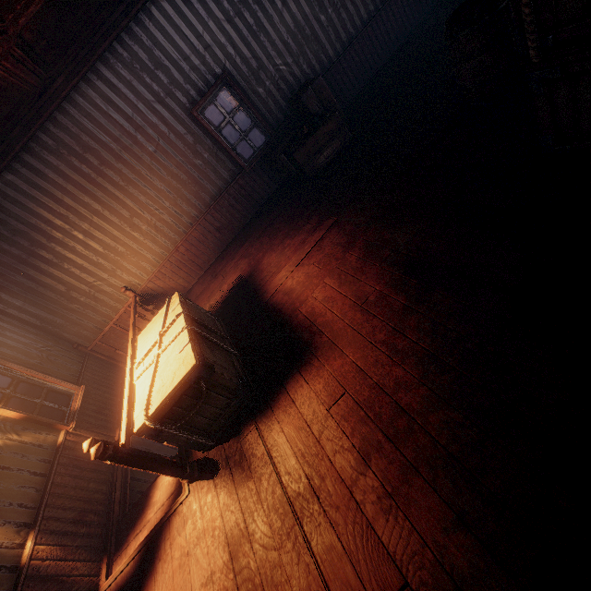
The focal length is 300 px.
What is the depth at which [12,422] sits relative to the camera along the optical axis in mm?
4230

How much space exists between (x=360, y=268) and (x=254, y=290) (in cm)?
206

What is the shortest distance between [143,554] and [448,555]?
3.30 metres

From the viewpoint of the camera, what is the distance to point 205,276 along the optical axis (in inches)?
271

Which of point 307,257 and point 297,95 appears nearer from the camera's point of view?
point 307,257

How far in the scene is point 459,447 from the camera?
1.96m

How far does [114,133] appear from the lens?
5.47 meters

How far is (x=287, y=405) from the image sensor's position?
122 inches

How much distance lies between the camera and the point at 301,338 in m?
3.55

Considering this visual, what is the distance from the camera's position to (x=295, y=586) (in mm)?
2111

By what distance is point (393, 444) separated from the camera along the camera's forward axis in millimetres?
2225

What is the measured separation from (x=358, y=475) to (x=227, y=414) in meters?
1.77

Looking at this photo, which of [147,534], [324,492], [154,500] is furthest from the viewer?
[154,500]

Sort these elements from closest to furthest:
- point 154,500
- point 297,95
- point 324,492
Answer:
1. point 324,492
2. point 154,500
3. point 297,95

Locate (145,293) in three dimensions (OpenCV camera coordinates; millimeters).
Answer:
(-3410, -52, 6715)

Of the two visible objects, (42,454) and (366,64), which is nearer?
(42,454)

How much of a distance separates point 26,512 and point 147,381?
82.6 inches

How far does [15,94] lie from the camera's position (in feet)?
13.4

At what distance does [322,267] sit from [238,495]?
2787 millimetres

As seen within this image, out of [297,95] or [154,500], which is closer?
[154,500]

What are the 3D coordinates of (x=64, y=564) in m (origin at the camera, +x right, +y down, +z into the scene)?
(-2.60, 3.03, 3.32)

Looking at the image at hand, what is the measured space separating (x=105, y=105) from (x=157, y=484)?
6243mm

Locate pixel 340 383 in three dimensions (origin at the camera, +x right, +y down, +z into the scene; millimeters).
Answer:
(430, 848, 2840)
